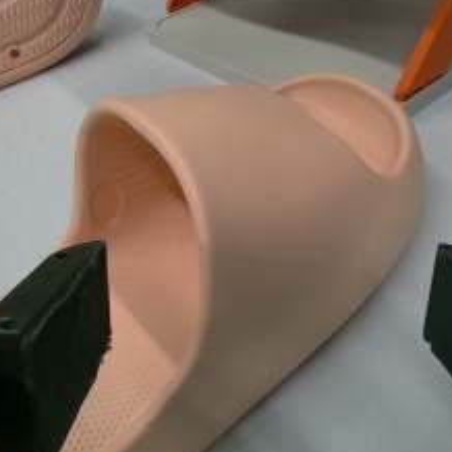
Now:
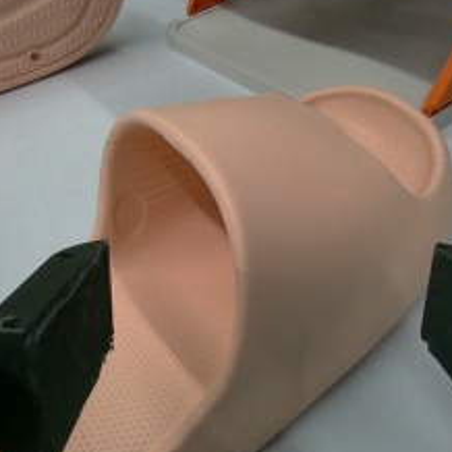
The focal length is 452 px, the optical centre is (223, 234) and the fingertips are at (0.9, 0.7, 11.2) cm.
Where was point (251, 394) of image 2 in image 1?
[225, 366]
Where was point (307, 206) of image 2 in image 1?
[272, 188]
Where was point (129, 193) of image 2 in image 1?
[104, 183]
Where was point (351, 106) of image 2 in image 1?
[322, 93]
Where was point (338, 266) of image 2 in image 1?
[304, 244]
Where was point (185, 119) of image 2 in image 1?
[152, 107]
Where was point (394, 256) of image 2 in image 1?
[361, 233]
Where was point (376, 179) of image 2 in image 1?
[343, 161]
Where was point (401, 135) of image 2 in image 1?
[369, 119]
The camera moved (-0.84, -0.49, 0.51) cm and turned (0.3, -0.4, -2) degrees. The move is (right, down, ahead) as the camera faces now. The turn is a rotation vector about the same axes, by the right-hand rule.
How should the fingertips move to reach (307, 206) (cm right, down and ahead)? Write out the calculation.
Match in image 1: (272, 188)
Lens distortion: small
With the camera's turn undone = (272, 188) rotated by (-0.3, 0.4, 2) degrees = (277, 192)
Shift in x = 277 - 307 = -30 px
Pixels from centre = 277 - 223 = 54 px
Depth = (focal length * move right - pixels from centre * move ahead) / shift = (452 * (-0.84) - 54 * 0.51) / (-30) = (-379.68 - 27.54) / (-30) = -407.22 / (-30) = 13.6 cm
Right of the camera = (x - centre x) * depth / focal length = (307 - 223) * 13.6 / 452 = 2.5 cm
Down from the camera = (y - centre y) * depth / focal length = (206 - 234) * 13.6 / 452 = -0.8 cm
From the fingertips = (right, down, depth) - fingertips = (2.5, -0.8, 13.6) - (0.9, 0.7, 11.2) = (1.6, -1.5, 2.4) cm
Is that point where the fingertips would close? no
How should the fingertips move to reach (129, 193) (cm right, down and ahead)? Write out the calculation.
Match in image 1: (104, 183)
Lens distortion: small
With the camera's turn undone = (104, 183) rotated by (-0.3, 0.4, 2) degrees = (109, 181)
Shift in x = 109 - 129 = -20 px
Pixels from centre = 109 - 223 = -114 px
Depth = (focal length * move right - pixels from centre * move ahead) / shift = (452 * (-0.84) - (-114) * 0.51) / (-20) = (-379.68 - (-58.14)) / (-20) = -321.54 / (-20) = 16.1 cm
Right of the camera = (x - centre x) * depth / focal length = (129 - 223) * 16.1 / 452 = -3.3 cm
Down from the camera = (y - centre y) * depth / focal length = (193 - 234) * 16.1 / 452 = -1.5 cm
From the fingertips = (right, down, depth) - fingertips = (-3.3, -1.5, 16.1) - (0.9, 0.7, 11.2) = (-4.2, -2.2, 4.9) cm
Is that point where the fingertips would close? no
